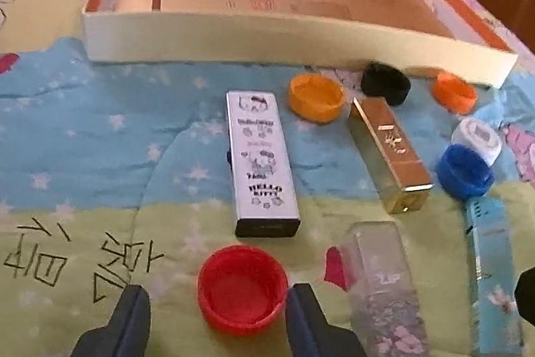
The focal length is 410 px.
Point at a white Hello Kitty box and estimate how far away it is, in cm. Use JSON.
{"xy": [262, 162], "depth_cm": 17.0}
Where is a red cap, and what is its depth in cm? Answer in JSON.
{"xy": [242, 288], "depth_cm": 14.1}
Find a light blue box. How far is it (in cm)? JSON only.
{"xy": [494, 277], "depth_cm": 14.0}
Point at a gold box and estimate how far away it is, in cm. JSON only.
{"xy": [391, 146], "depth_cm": 17.4}
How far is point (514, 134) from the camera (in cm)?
22.1
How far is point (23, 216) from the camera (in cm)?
15.1
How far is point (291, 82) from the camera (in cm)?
20.4
